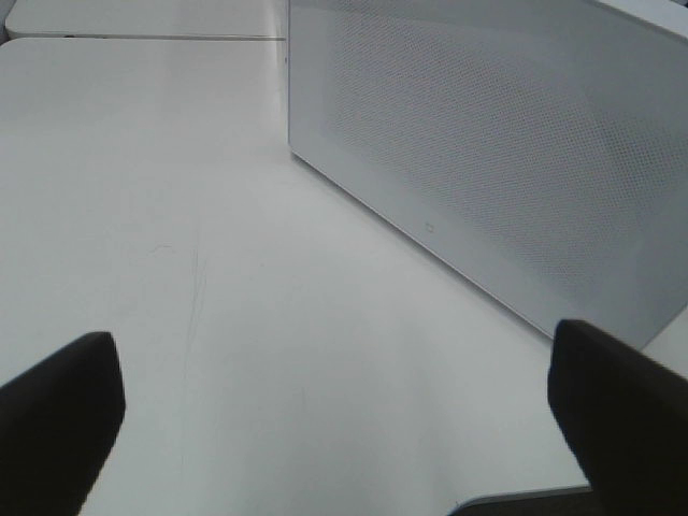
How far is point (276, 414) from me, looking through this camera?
Roughly 381 mm from the viewpoint.
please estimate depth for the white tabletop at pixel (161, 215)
Approximately 498 mm.
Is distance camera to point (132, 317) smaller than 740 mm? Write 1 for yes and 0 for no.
1
